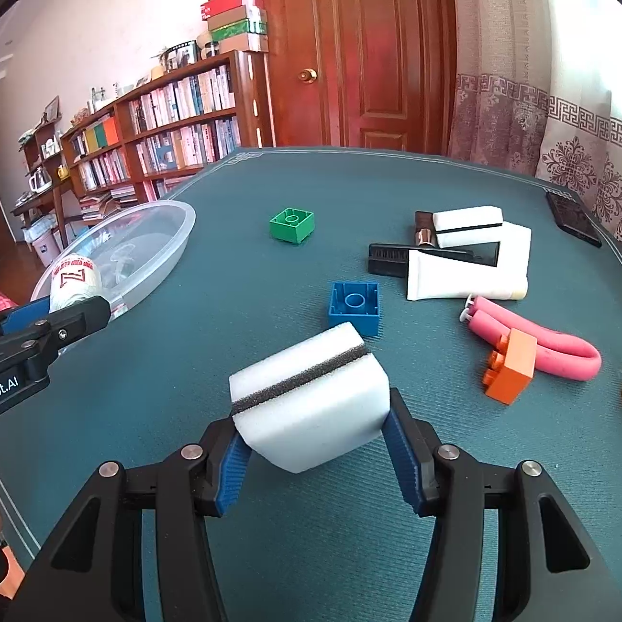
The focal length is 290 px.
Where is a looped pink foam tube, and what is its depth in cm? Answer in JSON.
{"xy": [546, 343], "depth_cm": 15.7}
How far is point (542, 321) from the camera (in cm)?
18.5
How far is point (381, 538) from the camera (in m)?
0.108
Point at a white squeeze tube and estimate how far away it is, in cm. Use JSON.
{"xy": [465, 280], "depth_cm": 19.9}
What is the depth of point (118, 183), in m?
1.372
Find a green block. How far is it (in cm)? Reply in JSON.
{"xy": [291, 225], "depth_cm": 25.9}
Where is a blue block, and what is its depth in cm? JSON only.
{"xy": [354, 305], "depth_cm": 19.5}
